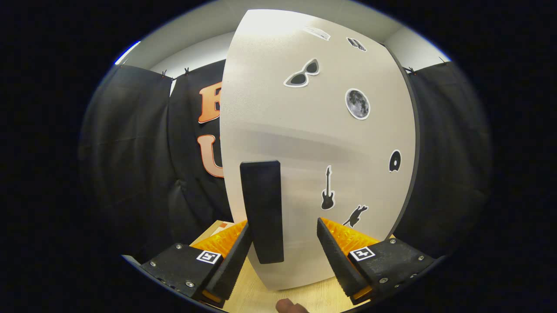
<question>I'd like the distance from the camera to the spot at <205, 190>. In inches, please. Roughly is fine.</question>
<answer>about 33 in</answer>
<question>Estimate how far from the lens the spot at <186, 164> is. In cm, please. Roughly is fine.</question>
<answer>about 80 cm</answer>
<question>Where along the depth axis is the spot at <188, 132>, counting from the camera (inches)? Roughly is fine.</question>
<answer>about 31 in</answer>
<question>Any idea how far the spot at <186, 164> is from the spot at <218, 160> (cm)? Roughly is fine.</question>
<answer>about 28 cm</answer>
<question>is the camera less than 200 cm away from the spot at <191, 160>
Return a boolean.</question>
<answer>true</answer>
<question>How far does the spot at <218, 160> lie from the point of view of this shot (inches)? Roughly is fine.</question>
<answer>about 30 in</answer>
